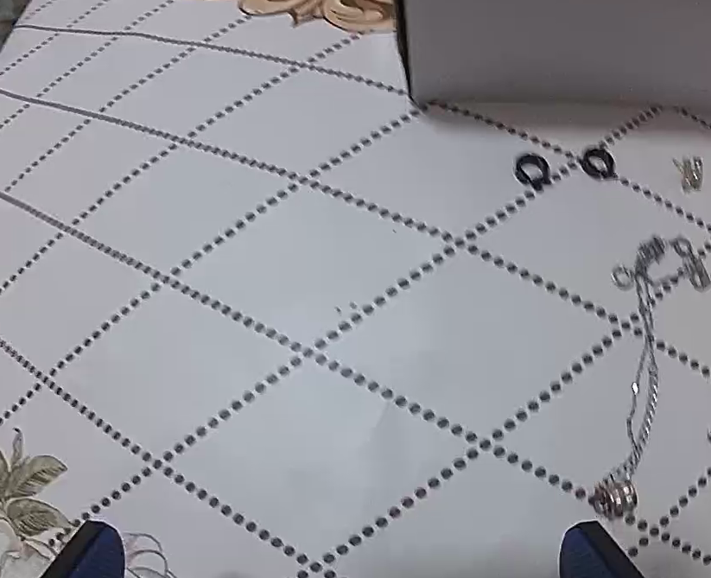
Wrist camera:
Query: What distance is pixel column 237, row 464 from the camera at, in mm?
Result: About 158 mm.
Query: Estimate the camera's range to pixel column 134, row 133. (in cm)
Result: Estimated at 22.5 cm.
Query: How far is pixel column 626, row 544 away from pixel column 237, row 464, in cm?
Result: That's roughly 12.6 cm.
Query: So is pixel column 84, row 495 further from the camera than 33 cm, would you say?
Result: No
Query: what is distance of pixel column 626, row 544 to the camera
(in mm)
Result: Roughly 134 mm from the viewpoint.
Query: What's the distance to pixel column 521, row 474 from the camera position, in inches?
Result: The camera is 5.8 in from pixel column 521, row 474.
